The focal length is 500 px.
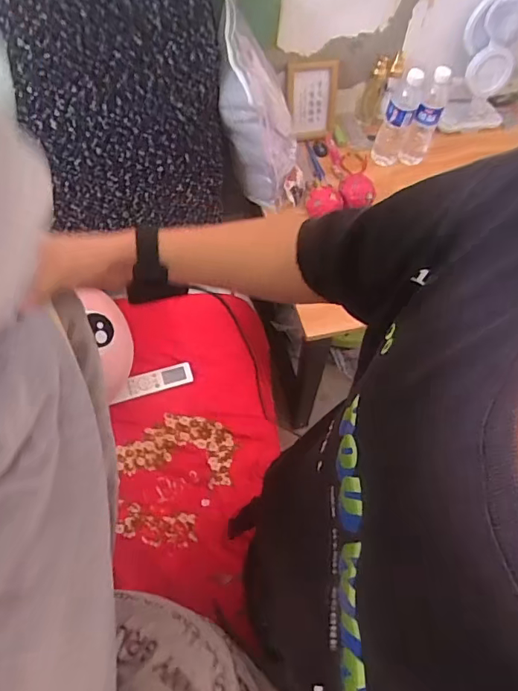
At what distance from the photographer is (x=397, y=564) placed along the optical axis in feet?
0.75

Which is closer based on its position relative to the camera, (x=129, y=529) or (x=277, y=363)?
(x=129, y=529)

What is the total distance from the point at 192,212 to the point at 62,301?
1.904ft

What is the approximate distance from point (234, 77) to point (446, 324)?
750 mm

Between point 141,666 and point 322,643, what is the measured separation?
32.2cm

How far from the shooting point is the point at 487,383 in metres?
0.22

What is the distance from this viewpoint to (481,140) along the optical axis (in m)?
1.34

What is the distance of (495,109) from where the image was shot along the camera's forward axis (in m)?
1.38

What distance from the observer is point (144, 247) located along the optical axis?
508mm

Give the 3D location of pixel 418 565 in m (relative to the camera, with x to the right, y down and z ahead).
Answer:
(0.069, 0.095, 0.215)

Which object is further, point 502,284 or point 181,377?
point 181,377

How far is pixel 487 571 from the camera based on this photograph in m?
0.18

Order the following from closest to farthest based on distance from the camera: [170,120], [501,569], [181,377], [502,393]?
[501,569] < [502,393] < [170,120] < [181,377]

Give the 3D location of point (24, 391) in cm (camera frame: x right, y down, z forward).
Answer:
(-18.7, 3.7, 39.9)

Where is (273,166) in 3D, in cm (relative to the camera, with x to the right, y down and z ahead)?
(3.0, -37.1, 103.7)

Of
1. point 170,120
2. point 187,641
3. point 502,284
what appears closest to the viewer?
point 502,284

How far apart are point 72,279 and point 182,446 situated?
2.056 ft

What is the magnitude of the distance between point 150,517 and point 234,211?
2.631 ft

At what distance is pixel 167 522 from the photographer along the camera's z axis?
3.216ft

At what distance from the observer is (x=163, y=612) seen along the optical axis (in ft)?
1.99

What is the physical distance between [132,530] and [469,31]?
135.0 centimetres

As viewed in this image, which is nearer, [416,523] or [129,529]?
[416,523]

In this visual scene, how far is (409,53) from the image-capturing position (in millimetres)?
1213
